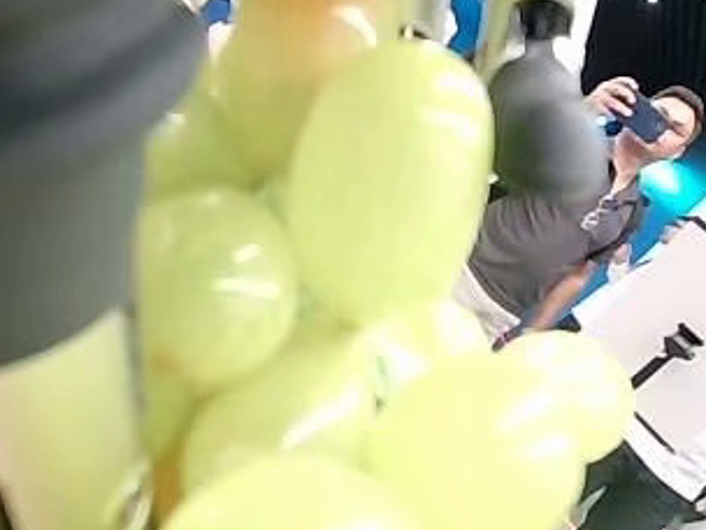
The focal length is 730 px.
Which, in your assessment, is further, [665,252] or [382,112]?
[665,252]

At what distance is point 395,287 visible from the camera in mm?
100

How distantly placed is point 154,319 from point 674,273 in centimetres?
130.5

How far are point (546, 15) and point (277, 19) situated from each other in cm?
5.3

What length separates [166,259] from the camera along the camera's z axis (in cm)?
9.2

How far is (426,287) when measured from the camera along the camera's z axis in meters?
0.102

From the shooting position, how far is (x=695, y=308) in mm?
1232

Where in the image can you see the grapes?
(363, 419)

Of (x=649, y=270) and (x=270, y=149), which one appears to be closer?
(x=270, y=149)

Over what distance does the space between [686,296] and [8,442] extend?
132.0 centimetres

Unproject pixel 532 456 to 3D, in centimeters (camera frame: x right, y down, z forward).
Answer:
(2.1, 2.3, 9.0)

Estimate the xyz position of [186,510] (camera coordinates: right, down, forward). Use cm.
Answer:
(-1.9, 2.7, 8.2)

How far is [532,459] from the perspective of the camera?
90mm

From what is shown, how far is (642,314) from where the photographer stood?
128.8 cm

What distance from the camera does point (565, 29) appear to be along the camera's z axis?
0.439 feet

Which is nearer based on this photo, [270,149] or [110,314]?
[110,314]

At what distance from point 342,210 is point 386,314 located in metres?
0.017

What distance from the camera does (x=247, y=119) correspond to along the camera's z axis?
108 millimetres
